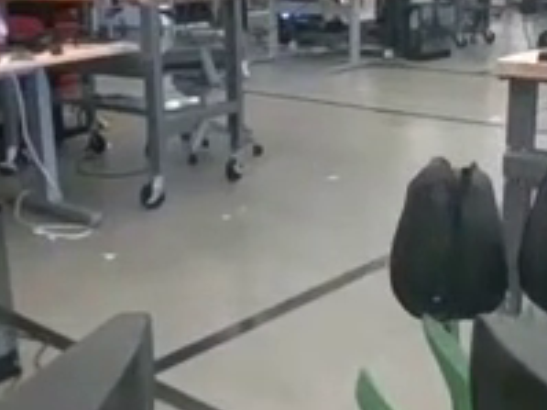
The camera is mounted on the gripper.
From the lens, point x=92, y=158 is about 467.7 centimeters away.
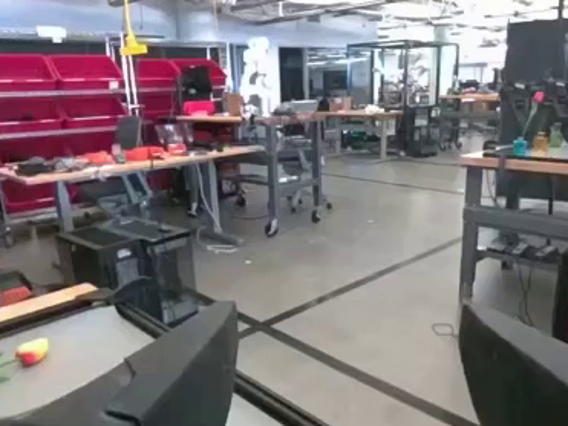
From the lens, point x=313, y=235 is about 402.6 centimeters away.
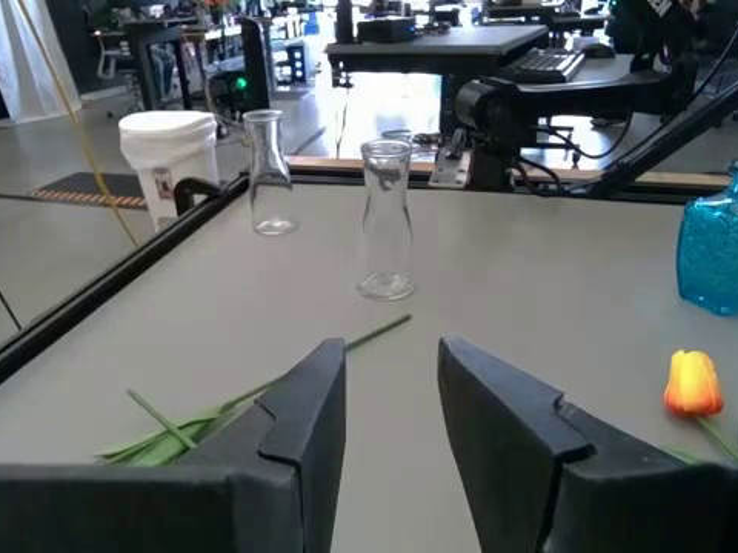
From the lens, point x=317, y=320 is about 45.5 centimeters away.
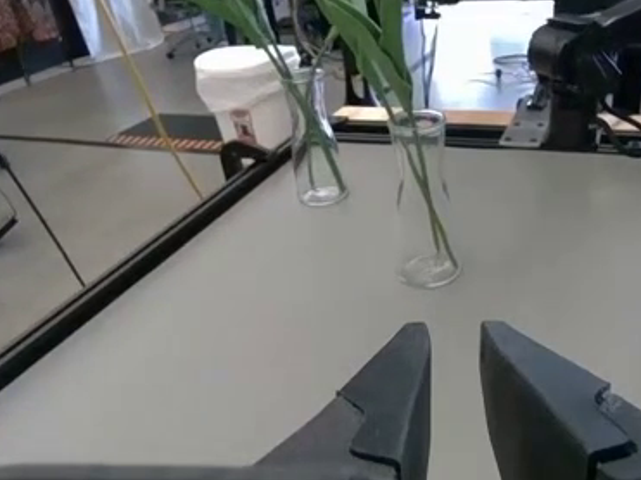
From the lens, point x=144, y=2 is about 576.0 centimeters away.
